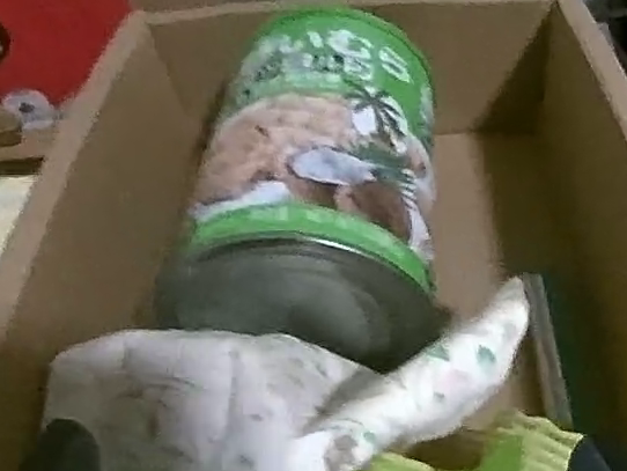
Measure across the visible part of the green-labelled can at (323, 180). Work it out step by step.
True size ≈ 8.1 cm
Edges: (203, 155), (432, 203)
Size in pixels = √((432 − 203)² + (203 − 155)²) = 234 px
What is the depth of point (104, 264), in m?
0.27
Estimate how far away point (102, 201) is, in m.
0.27
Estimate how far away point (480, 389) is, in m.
0.19
